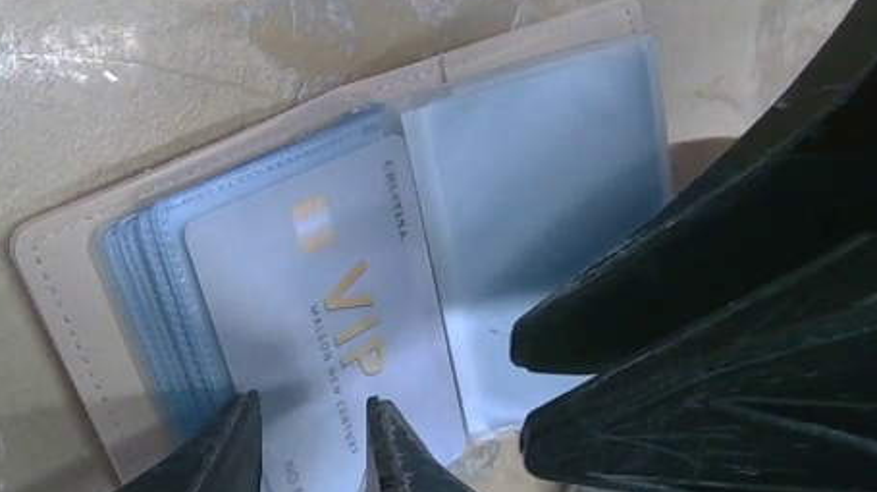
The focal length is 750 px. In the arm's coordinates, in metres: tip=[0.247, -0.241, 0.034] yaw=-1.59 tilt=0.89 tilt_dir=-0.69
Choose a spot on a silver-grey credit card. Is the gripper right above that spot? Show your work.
Silver-grey credit card: at (315, 274)
Spot straight below the gripper: (283, 401)
Offset right in the picture ≈ 0.007 m
Offset up in the picture ≈ 0.025 m
Picture right, in the arm's axes = (cos(yaw), sin(yaw)) = (cos(-1.59), sin(-1.59)) = (-0.019, -1.000)
Picture up, in the arm's axes = (-sin(yaw), cos(yaw)) = (1.000, -0.019)
Move = offset right * picture right + offset up * picture up = 0.007 * (-0.019, -1.000) + 0.025 * (1.000, -0.019) = (0.025, -0.007) m
Target = tip + move = (0.247, -0.241) + (0.025, -0.007) = (0.272, -0.248) m
Length of the move = sqrt(0.025^2 + (-0.007)^2) = 0.026 m
Lined up (within 0.02 m)? 0.026 >= 0.02, so no
